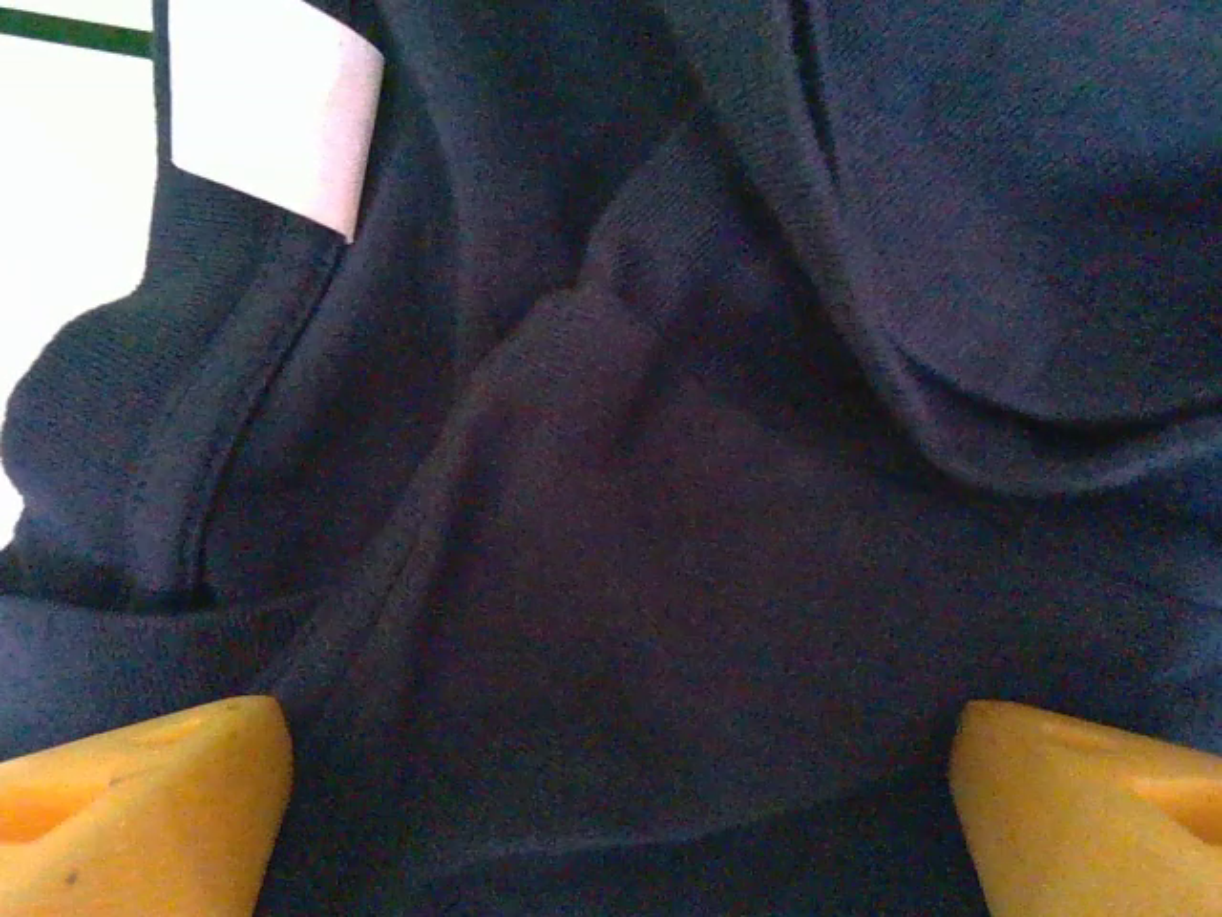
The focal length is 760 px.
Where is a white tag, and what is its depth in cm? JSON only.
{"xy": [273, 81], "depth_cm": 9.6}
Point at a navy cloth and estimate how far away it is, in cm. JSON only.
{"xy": [739, 411], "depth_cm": 9.8}
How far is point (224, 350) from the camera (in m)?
0.099
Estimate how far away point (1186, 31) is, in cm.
8.5
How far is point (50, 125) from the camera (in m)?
0.112
